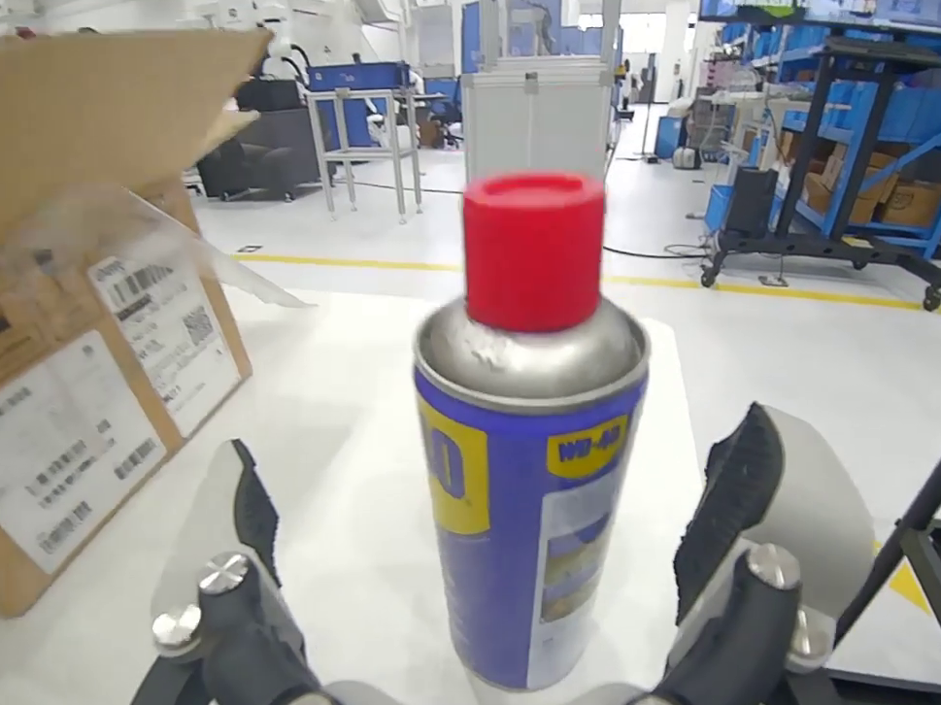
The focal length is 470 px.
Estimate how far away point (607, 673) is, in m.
0.20
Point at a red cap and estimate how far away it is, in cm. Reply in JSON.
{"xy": [533, 258], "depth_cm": 9.4}
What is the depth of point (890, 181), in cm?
296.6
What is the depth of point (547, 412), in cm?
10.4
